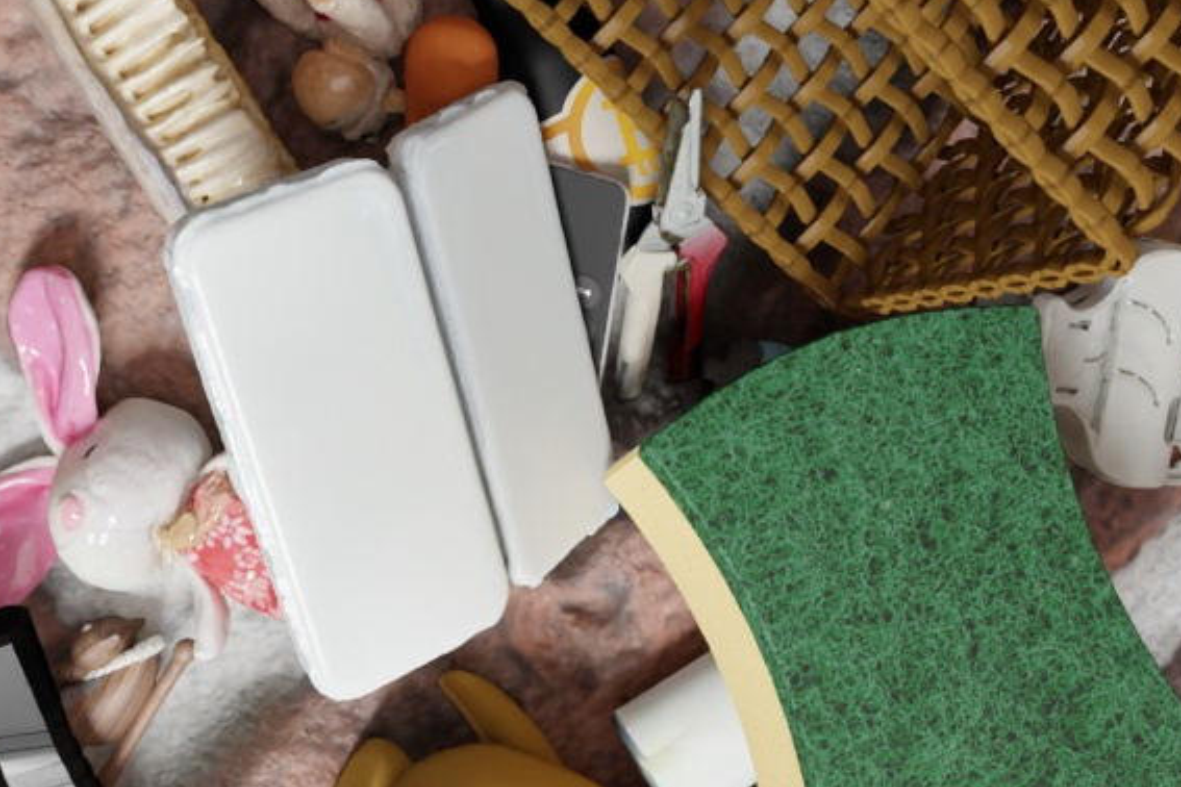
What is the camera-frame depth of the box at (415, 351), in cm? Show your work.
Opposite edges: (329, 163), (486, 632)
True size parallel to the image plane ≈ 19.8 cm
Apparent size = √((486 - 329)² + (632 - 163)²) = 495 px
Focal length ≈ 1910 px
Depth = focal length × true size / apparent size = 1910 × 19.8 / 495 = 76.4 cm
